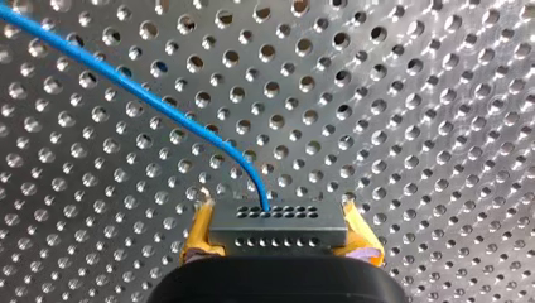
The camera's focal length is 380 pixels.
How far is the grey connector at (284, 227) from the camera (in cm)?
11.3
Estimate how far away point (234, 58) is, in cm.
21.5
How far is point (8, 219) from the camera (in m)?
0.252
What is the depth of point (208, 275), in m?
0.080
